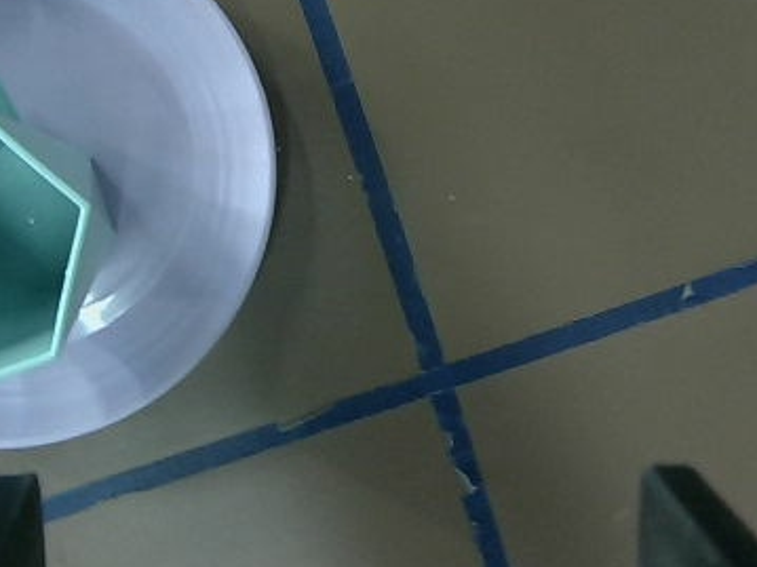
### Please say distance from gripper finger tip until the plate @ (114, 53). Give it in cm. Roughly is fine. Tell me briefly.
My estimate: 24 cm.

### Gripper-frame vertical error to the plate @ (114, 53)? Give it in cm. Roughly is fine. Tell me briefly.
Move 7 cm up.

